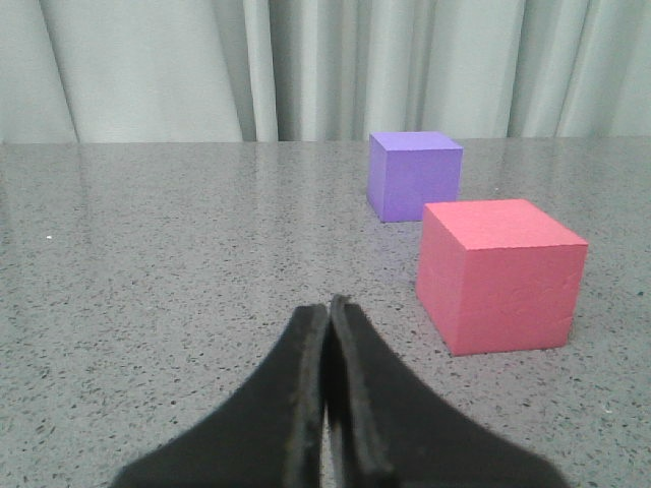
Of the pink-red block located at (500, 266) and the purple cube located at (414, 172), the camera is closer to the pink-red block.
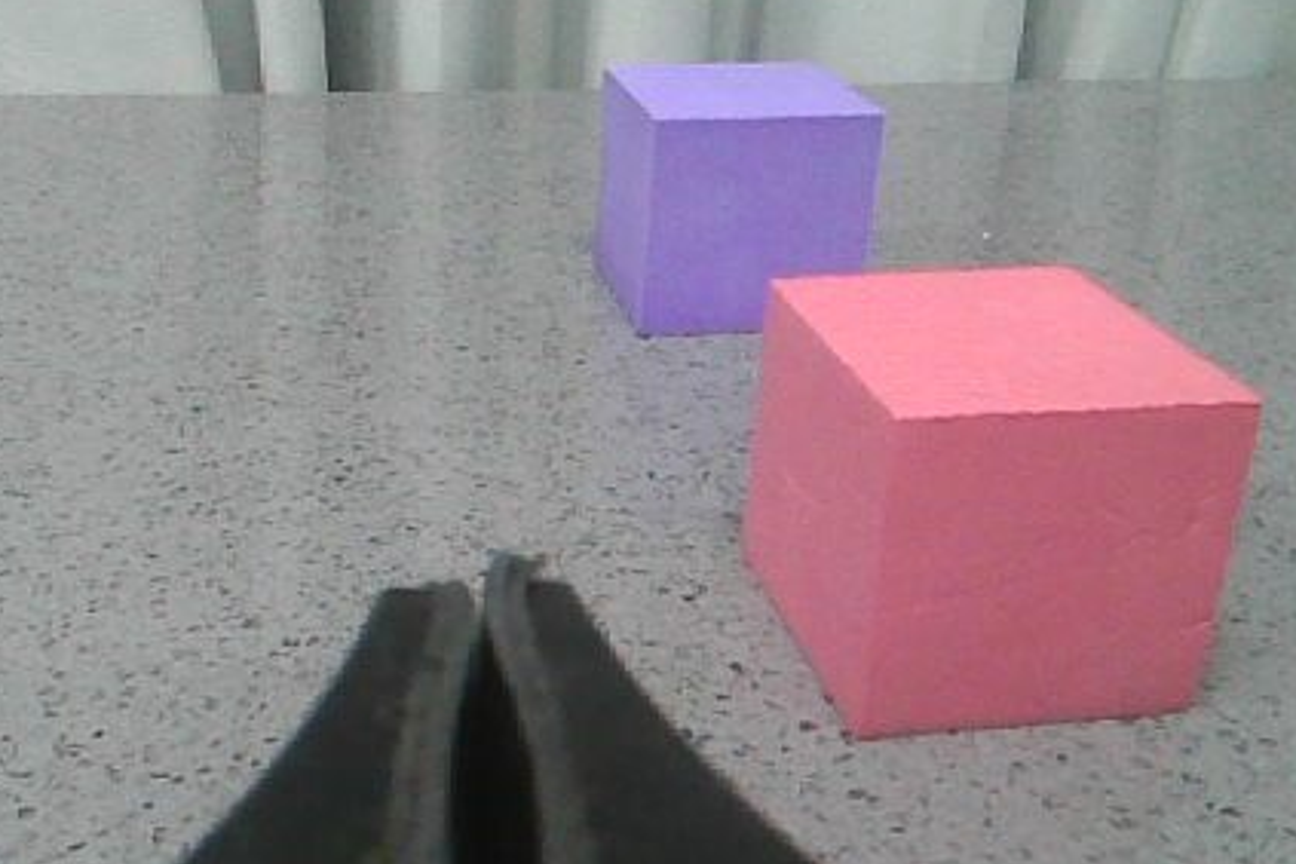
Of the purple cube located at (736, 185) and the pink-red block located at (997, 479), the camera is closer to the pink-red block.
